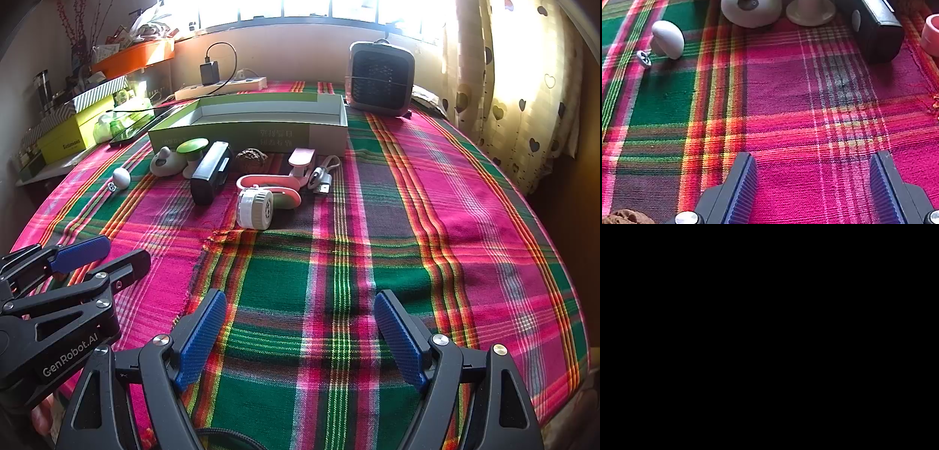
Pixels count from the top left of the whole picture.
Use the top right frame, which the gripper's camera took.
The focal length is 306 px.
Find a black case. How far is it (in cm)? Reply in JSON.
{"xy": [872, 13], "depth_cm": 15.5}
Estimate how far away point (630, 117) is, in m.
0.146
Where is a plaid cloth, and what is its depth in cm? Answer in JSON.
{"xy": [813, 93], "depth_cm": 15.4}
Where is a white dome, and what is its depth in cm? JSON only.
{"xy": [750, 3], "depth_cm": 18.2}
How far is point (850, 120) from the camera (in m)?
0.142
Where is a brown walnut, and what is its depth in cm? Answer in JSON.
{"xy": [625, 222], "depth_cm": 8.5}
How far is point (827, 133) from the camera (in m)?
0.137
